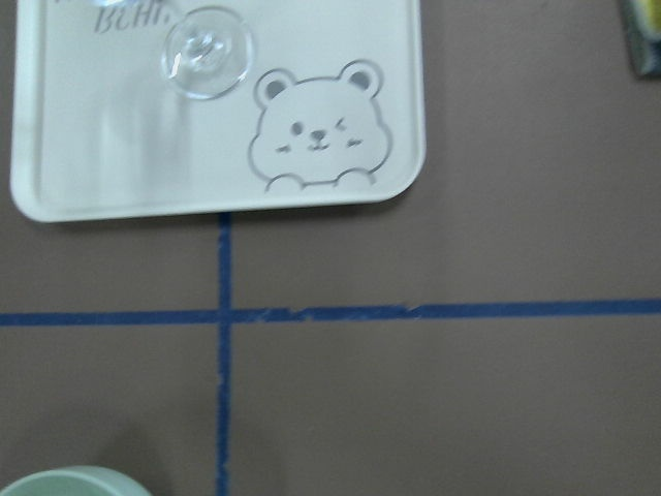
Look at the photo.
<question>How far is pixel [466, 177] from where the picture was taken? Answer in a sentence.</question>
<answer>It's about 345 millimeters away.</answer>
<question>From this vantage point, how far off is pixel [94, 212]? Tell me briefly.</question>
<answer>Somewhere near 372 millimeters.</answer>
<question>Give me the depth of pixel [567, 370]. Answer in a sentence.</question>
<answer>The depth is 325 millimeters.</answer>
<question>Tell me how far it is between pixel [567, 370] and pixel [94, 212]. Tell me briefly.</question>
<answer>Somewhere around 366 millimeters.</answer>
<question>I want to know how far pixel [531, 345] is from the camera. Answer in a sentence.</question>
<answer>I'd estimate 329 millimeters.</answer>
